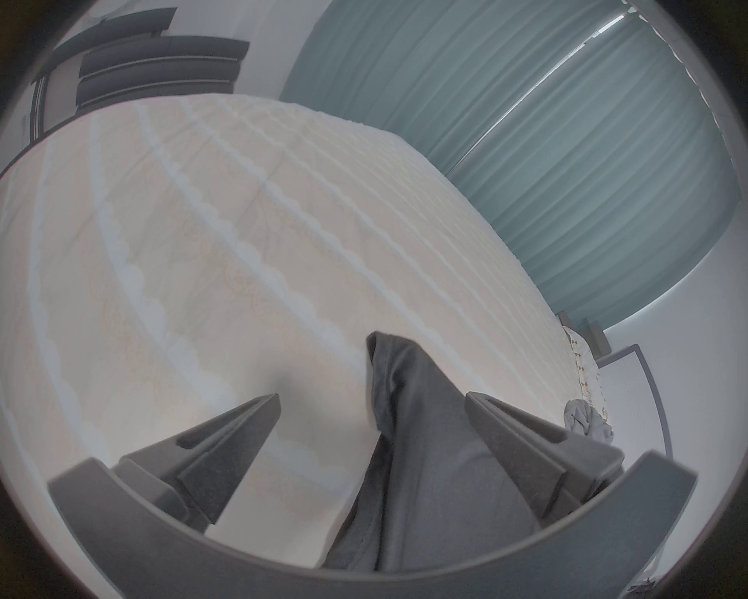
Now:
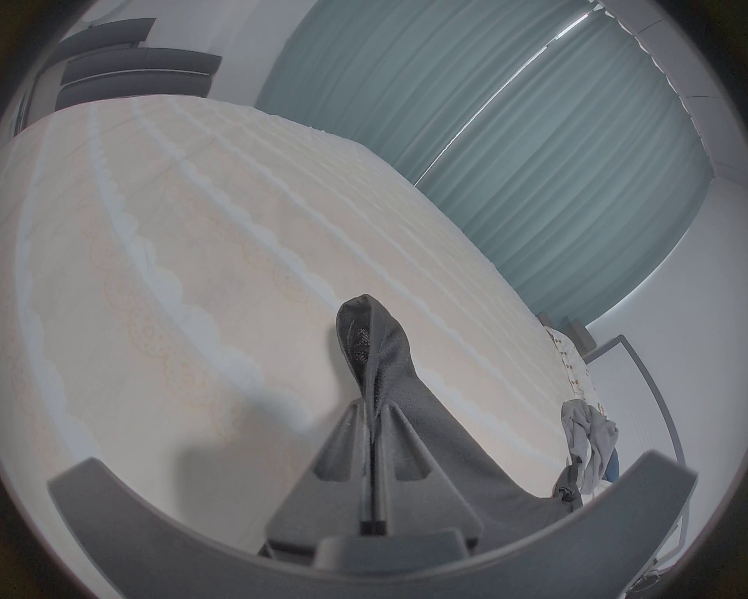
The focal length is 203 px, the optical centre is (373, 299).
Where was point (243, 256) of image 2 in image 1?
[345, 279]
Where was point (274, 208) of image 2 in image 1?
[353, 231]
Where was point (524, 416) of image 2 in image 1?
[529, 404]
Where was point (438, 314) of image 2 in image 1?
[470, 318]
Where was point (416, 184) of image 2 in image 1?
[449, 176]
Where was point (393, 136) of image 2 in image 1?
[427, 126]
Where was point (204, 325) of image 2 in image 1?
[334, 332]
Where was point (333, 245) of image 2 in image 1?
[398, 262]
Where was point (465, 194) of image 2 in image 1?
[497, 188]
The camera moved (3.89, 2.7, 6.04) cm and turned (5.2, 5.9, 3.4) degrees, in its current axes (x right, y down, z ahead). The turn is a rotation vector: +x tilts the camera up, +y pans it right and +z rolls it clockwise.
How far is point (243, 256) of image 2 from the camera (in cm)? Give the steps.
Same point in image 1: (345, 279)
Lens distortion: too large to triangulate
Depth by eye ≈ 11.3 cm
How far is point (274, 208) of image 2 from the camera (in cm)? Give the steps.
Same point in image 1: (353, 231)
Lens distortion: too large to triangulate
Depth by eye ≈ 15.8 cm
